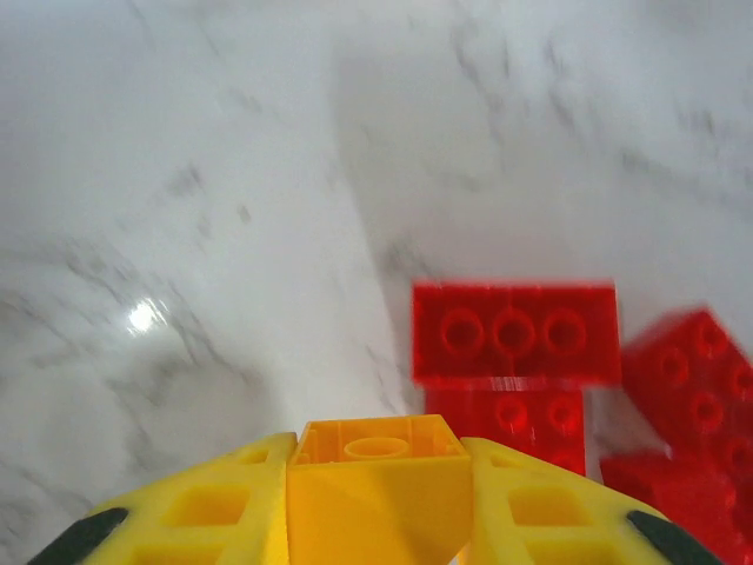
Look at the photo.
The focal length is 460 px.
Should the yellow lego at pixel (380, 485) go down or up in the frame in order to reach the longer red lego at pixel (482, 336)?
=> Up.
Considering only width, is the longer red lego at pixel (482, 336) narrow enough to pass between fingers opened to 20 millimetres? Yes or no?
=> No.
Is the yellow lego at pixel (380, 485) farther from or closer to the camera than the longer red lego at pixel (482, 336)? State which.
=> Closer.
